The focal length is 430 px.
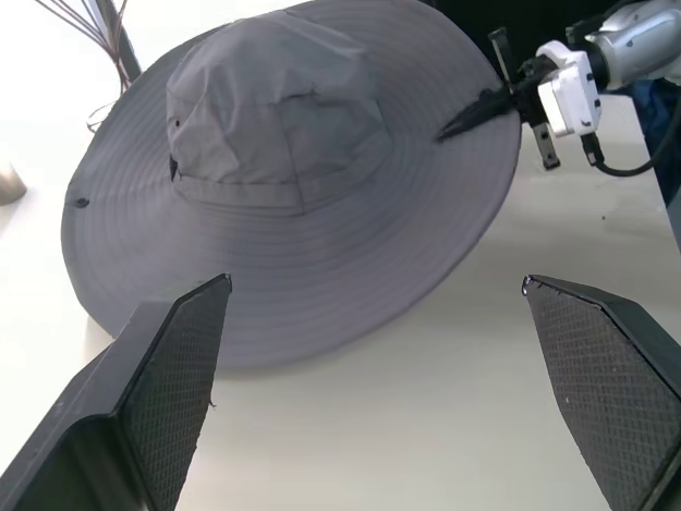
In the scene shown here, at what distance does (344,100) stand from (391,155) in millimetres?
54

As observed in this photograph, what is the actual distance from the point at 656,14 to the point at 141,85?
1.342 ft

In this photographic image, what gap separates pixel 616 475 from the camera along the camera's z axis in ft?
0.230

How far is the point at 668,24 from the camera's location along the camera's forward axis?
0.305 m

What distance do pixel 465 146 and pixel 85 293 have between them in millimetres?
283

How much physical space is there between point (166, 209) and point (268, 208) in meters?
0.082

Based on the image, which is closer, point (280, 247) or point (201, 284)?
point (201, 284)

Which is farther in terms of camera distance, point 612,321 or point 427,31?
point 427,31

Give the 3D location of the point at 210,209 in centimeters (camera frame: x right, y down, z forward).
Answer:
(-9.0, -3.2, 29.7)

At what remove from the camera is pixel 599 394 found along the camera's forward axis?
0.075 meters

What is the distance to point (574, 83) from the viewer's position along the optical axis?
279mm

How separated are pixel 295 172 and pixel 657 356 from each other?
0.234m

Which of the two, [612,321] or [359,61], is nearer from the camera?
[612,321]

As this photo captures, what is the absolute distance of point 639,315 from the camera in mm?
73

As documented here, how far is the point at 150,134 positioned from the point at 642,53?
37.9cm

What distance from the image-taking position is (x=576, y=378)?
0.270 feet

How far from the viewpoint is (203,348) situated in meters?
0.082

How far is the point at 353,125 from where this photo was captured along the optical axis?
0.282 meters

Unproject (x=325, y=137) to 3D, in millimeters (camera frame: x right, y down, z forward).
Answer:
(-10, -75, 274)

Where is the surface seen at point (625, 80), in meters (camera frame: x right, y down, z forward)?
(0.211, -0.130, 0.316)

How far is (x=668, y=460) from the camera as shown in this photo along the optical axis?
0.201 feet
